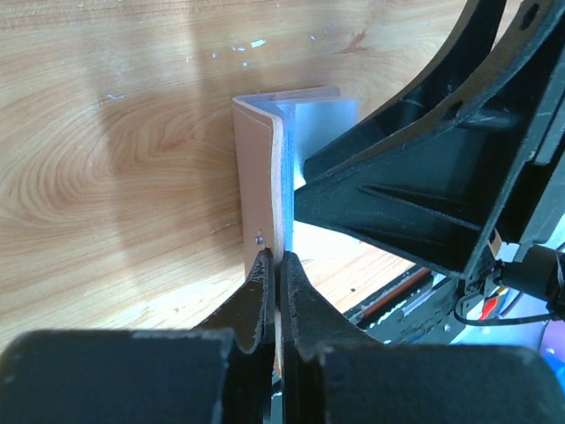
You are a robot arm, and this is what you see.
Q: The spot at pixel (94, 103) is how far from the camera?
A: 0.162 m
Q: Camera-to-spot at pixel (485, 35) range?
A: 0.161 m
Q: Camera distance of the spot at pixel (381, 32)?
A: 0.252 m
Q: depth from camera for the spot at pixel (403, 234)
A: 0.164 m
